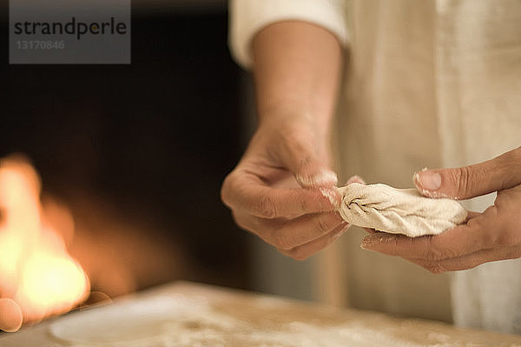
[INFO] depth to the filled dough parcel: 60.6 cm.
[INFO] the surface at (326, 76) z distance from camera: 79.3 cm.
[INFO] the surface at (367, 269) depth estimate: 86.5 cm.
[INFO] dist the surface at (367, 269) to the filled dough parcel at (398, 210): 26.9 cm.
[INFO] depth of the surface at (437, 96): 77.5 cm.
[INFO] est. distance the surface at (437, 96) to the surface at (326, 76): 10.4 cm.
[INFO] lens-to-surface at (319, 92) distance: 78.1 cm.
